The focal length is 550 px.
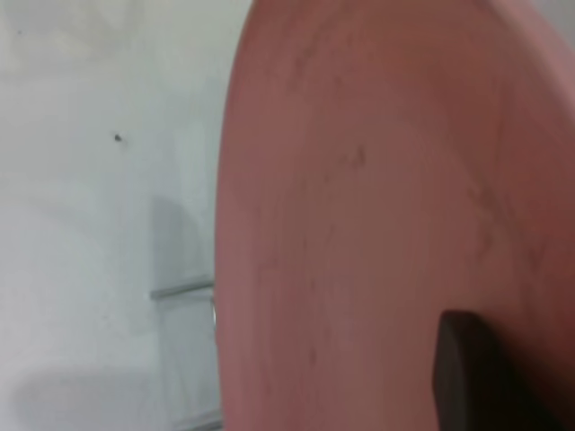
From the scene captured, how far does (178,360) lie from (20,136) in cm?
16.7

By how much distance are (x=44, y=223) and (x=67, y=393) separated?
10.0 centimetres

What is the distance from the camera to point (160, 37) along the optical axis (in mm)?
387

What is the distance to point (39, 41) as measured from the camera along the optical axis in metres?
0.351

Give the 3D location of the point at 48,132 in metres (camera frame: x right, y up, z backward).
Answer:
(-0.144, 0.054, -0.340)

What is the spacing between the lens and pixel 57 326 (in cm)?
31.8

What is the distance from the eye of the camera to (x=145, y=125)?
0.368m

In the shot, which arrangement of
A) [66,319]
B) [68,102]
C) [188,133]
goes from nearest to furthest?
[66,319], [68,102], [188,133]

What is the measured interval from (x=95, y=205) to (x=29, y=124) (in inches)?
2.46

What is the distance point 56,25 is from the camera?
357 mm

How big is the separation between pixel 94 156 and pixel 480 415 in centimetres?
31.0

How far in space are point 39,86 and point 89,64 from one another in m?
0.036

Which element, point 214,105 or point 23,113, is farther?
point 214,105

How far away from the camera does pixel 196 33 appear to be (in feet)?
1.312

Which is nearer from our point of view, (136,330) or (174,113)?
(136,330)

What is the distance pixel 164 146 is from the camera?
0.370 meters

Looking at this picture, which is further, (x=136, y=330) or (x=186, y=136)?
(x=186, y=136)

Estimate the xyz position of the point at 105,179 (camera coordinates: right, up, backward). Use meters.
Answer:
(-0.112, 0.026, -0.348)

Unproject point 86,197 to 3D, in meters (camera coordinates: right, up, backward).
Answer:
(-0.122, 0.014, -0.341)

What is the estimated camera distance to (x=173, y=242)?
0.358 m

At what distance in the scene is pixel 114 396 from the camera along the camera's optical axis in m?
0.322

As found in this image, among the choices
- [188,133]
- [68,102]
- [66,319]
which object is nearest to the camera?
[66,319]

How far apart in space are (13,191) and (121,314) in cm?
9.6
